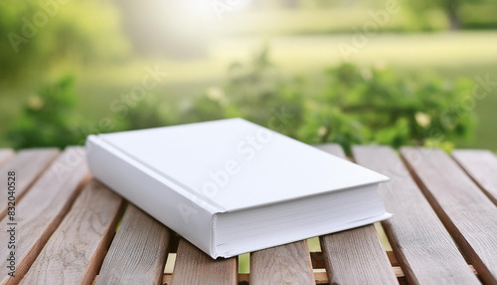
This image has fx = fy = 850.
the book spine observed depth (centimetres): 64.6
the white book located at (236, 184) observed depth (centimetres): 61.2
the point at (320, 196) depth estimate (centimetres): 60.8
